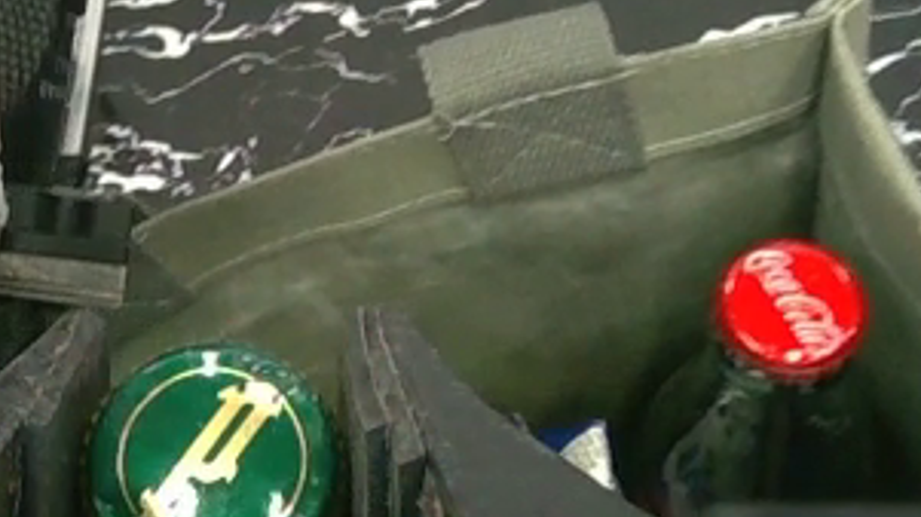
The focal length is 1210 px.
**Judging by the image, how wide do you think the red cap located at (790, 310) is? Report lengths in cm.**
2.6 centimeters, roughly.

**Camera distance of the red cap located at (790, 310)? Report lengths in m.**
Depth: 0.223 meters.

